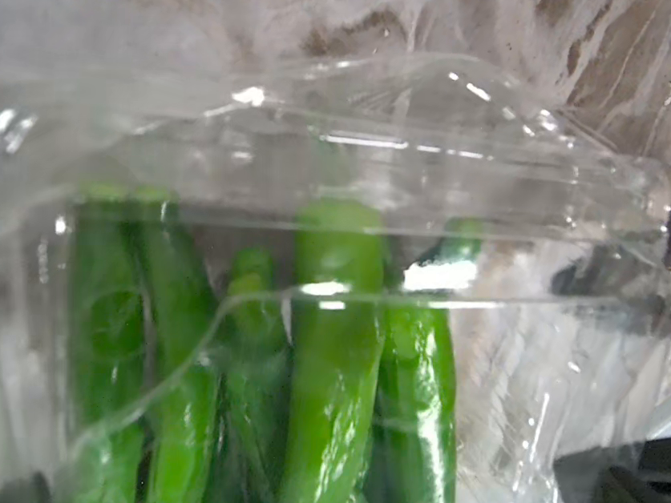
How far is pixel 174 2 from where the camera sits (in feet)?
0.374

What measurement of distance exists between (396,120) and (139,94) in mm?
67

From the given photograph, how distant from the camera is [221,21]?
0.119 metres

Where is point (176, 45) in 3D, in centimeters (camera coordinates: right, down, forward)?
(-3.6, -4.4, 11.7)

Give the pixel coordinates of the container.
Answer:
[318, 142]

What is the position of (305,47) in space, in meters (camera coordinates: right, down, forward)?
(-0.008, -0.048, 0.129)

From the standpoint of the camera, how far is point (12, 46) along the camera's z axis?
4.15 inches

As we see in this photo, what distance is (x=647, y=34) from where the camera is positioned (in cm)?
17.2

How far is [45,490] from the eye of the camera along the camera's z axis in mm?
103

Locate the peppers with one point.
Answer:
(334, 362)

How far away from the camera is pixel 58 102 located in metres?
0.112

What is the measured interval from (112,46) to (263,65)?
0.111 ft

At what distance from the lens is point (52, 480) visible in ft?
0.351

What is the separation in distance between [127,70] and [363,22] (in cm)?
5.9

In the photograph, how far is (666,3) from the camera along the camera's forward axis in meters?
0.171
